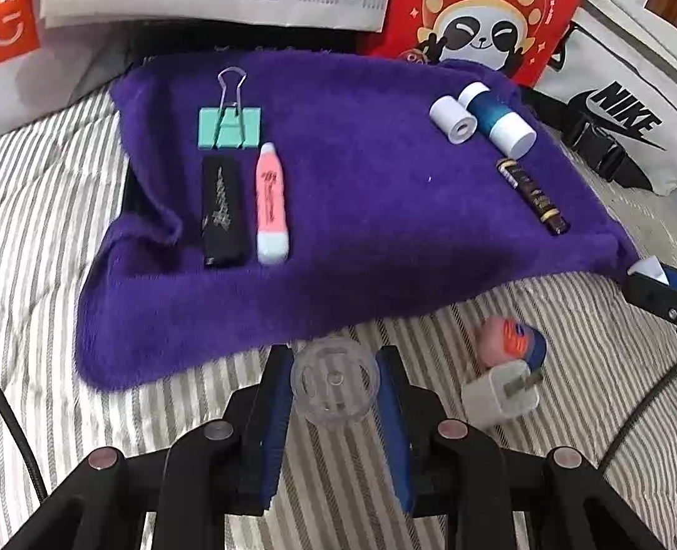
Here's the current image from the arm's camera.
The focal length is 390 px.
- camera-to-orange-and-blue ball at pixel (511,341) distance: 18.8 centimetres
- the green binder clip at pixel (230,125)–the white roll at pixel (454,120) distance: 17.5 centimetres
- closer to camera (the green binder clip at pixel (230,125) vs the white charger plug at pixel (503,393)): the white charger plug
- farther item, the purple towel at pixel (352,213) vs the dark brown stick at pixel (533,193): the dark brown stick
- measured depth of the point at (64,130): 23.3 centimetres
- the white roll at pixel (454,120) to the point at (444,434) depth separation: 20.6 centimetres
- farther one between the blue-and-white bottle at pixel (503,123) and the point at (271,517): the blue-and-white bottle at pixel (503,123)
